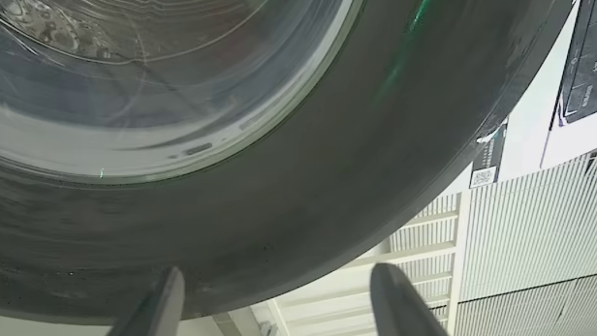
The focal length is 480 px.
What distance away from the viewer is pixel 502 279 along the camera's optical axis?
2218mm

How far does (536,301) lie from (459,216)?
3.043 ft

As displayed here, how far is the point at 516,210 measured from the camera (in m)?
1.949

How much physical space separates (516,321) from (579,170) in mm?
1024

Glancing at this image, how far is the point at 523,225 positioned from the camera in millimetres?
2004

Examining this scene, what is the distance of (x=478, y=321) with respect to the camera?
95.47 inches

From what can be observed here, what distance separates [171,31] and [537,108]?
28.7 cm

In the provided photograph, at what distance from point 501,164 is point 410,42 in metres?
0.199

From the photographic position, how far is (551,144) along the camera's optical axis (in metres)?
0.423

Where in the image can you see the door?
(333, 184)

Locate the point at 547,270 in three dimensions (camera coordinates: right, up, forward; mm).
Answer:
(1177, -488, 2206)

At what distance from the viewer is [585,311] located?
2.434 meters

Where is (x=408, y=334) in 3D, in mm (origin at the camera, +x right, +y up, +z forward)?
(19, -28, 76)

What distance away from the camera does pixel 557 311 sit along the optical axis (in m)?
2.405

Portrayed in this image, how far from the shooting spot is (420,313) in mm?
81
